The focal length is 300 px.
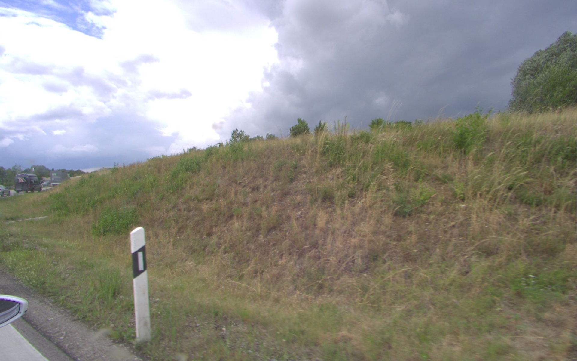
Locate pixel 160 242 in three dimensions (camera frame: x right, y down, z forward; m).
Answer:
(-3.67, 1.54, 8.43)

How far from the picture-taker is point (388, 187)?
6.69 meters

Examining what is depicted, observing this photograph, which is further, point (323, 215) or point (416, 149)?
point (416, 149)

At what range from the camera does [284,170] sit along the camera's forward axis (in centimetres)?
865

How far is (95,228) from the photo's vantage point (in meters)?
10.2

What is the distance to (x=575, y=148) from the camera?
5.61 metres

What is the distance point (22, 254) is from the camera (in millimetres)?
6494

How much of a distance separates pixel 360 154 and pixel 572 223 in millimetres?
4506

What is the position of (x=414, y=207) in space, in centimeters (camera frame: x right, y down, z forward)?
(248, 41, 584)

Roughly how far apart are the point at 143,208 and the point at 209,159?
3.24m

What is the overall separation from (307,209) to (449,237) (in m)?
2.96

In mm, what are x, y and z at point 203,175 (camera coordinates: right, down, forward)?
(-3354, -390, 11577)

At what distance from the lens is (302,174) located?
342 inches

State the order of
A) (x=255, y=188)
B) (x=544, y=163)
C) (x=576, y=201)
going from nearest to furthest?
(x=576, y=201), (x=544, y=163), (x=255, y=188)

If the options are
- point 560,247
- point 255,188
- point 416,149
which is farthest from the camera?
point 255,188

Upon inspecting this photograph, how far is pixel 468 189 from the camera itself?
5.72 m

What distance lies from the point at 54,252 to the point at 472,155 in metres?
9.90

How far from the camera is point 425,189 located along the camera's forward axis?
20.0 feet

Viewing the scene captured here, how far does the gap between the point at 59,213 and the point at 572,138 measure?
18.3 metres

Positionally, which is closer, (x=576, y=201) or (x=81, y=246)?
(x=576, y=201)

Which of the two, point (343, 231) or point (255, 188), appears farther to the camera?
point (255, 188)

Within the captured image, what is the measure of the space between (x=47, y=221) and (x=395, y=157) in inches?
567

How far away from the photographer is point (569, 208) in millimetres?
4729
